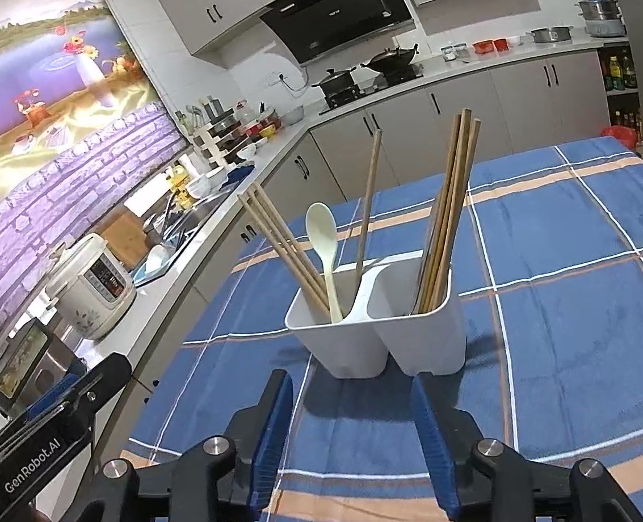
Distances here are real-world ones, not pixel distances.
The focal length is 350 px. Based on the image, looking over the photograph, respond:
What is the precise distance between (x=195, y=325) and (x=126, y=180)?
1245 mm

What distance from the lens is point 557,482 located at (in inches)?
2.33

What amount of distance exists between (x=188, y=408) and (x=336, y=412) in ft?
0.77

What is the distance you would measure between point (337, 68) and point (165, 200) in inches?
62.09

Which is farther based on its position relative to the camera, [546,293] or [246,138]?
[246,138]

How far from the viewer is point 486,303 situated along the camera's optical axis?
33.9 cm

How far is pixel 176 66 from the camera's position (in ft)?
6.39

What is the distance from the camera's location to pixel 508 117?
178.2 centimetres

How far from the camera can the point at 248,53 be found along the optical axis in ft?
7.82

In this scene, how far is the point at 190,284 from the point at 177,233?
1.558 ft

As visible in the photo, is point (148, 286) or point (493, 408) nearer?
point (493, 408)

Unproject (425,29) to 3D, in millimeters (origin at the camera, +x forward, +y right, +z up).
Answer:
(2006, 689, 1673)

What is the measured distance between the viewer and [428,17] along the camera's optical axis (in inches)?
76.61

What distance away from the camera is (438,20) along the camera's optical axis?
193.4 centimetres

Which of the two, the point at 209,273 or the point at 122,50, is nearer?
the point at 209,273

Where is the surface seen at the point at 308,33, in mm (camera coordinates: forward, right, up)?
(2070, -124, 1601)

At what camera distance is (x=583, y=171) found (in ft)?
1.38
